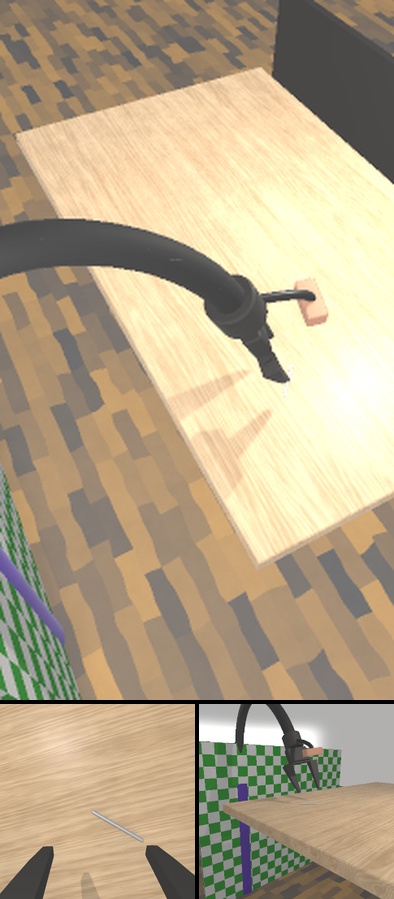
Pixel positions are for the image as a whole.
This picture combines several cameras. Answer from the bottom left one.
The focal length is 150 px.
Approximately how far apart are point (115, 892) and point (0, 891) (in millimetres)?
134

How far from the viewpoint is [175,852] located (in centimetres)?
15.5

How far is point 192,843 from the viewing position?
155mm

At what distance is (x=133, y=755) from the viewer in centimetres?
16.5

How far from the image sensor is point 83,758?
0.169 metres

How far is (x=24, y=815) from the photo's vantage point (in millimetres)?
169

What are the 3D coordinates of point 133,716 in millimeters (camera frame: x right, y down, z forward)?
(40, -96, 169)

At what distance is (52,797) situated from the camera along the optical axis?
168mm

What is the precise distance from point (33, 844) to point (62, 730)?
0.458 ft

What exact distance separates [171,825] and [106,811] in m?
0.068

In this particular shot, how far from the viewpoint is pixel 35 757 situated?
173 millimetres

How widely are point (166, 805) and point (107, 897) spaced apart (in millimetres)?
114

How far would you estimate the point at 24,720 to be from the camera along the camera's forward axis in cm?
17.8

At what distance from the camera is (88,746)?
6.68 inches

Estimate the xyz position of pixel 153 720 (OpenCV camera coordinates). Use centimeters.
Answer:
(6.1, -8.8, 16.7)

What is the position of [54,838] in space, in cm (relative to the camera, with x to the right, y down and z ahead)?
(-4.9, 4.2, 16.5)

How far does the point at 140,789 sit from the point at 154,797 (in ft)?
0.053
